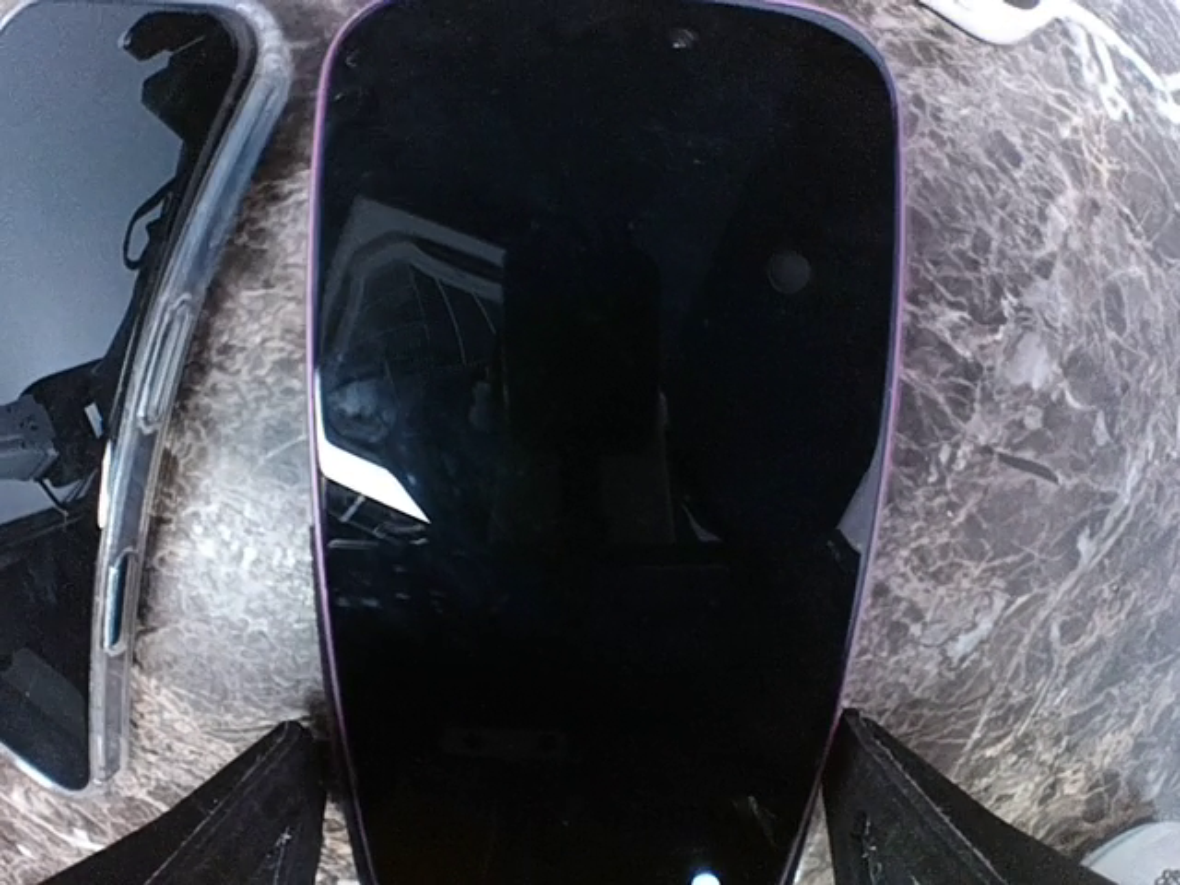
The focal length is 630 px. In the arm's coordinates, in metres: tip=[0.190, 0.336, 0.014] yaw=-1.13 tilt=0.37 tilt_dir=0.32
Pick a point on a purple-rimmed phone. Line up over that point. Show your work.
Purple-rimmed phone: at (603, 275)
Going straight down, the gripper lands at: (575, 765)
Error right in the image ~ 0.002 m
Error up in the image ~ 0.073 m
Image right, in the arm's axes = (cos(yaw), sin(yaw)) = (cos(-1.13), sin(-1.13)) = (0.427, -0.904)
Image up, in the arm's axes = (-sin(yaw), cos(yaw)) = (0.904, 0.427)
Move = error right * image right + error up * image up = 0.002 * (0.427, -0.904) + 0.073 * (0.904, 0.427) = (0.067, 0.029) m
Target = tip + move = (0.190, 0.336) + (0.067, 0.029) = (0.257, 0.365) m
Length of the move = sqrt(0.067**2 + 0.029**2) = 0.073 m
Lined up before the move (within 0.02 m)? 0.073 >= 0.02, so no
